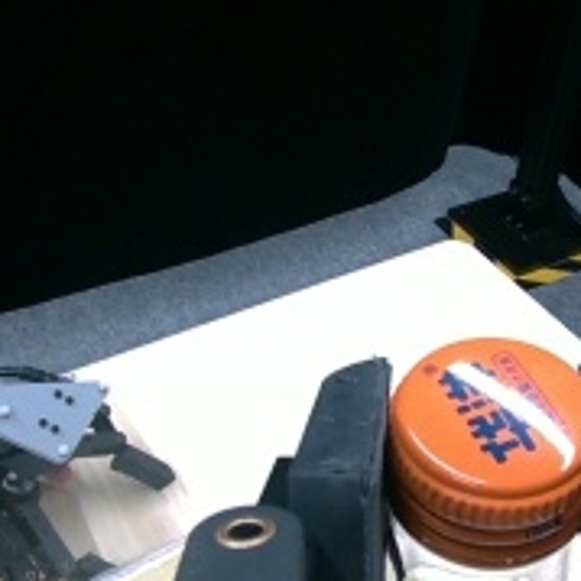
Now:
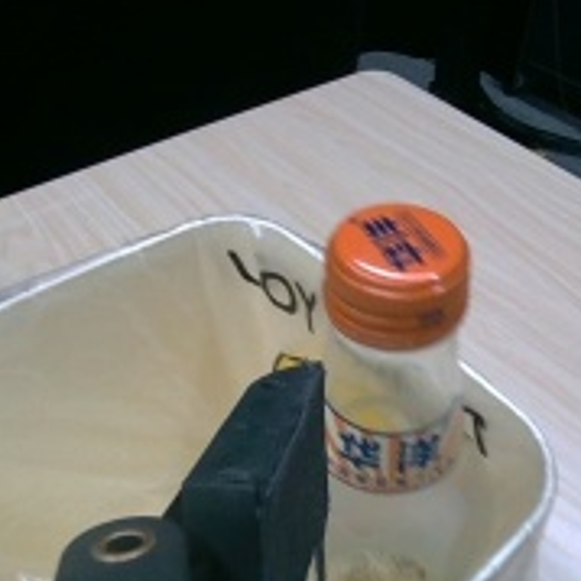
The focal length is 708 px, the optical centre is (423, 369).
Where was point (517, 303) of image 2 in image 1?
hidden
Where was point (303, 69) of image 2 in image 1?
[396, 163]
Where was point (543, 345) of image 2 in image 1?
hidden
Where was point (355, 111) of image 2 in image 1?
[434, 284]
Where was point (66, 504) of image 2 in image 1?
out of view
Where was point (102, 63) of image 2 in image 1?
[221, 157]
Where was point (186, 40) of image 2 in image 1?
[296, 139]
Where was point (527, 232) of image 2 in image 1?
hidden
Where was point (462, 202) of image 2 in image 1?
hidden
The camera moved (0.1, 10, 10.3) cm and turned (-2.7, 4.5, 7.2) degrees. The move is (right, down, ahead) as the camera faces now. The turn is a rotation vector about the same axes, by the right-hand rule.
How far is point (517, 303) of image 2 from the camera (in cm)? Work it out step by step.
Same point in image 1: hidden, so can't triangulate
Estimated depth ~ 43.9 cm
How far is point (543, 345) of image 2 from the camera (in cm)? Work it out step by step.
Same point in image 1: hidden, so can't triangulate
Estimated depth ~ 41.6 cm
